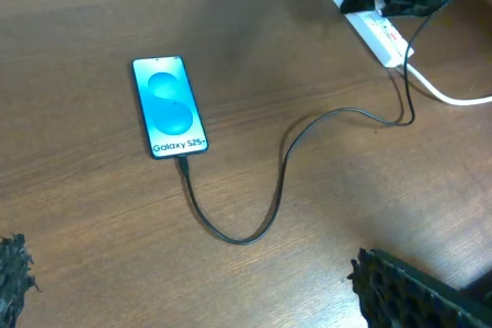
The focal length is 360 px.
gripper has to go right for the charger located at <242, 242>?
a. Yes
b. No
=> a.
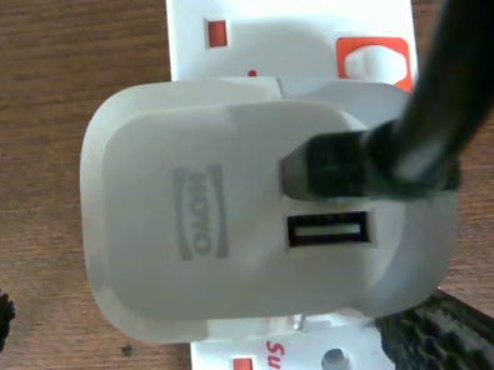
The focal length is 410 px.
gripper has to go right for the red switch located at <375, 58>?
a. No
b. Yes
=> b.
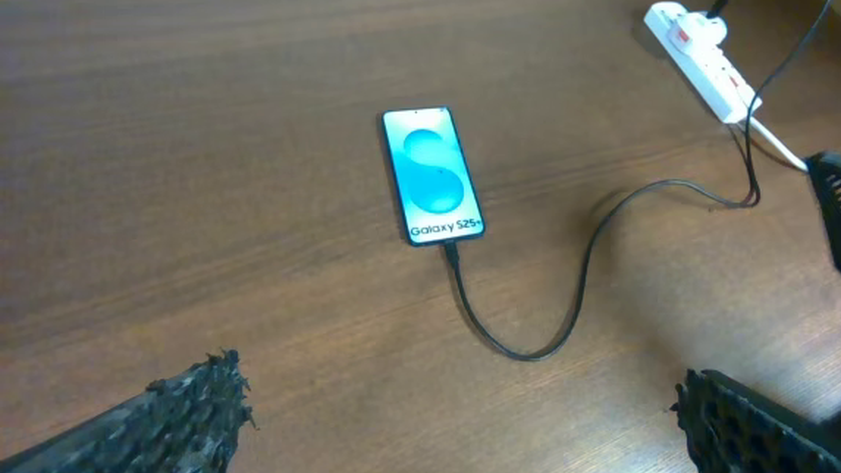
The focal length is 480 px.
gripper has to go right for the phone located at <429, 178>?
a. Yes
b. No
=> b.
